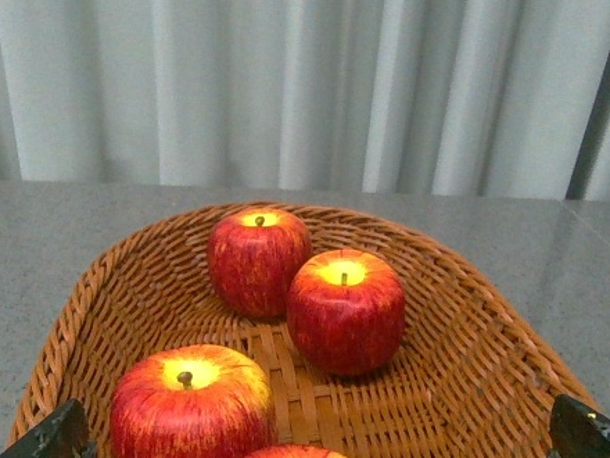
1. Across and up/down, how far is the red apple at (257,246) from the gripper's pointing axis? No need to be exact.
left by 1cm, down by 8cm
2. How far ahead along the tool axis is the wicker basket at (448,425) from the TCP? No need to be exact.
around 14cm
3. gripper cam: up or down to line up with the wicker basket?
down
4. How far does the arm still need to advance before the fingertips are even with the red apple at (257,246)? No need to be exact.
around 23cm
